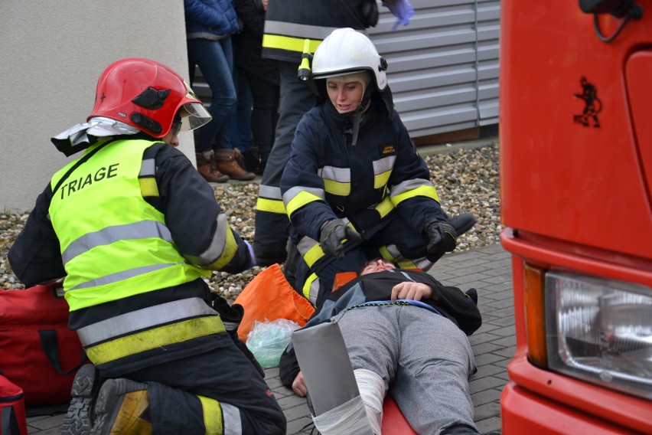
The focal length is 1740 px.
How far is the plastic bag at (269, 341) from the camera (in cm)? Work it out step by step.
Opposite edges: (292, 320), (263, 369)
Real size ~ 27.6 cm
Size in the image = sqrt((292 - 263)**2 + (369 - 320)**2) = 57 px
Depth = focal length * real size / size in the image = 1740 * 27.6 / 57 = 842.5 cm
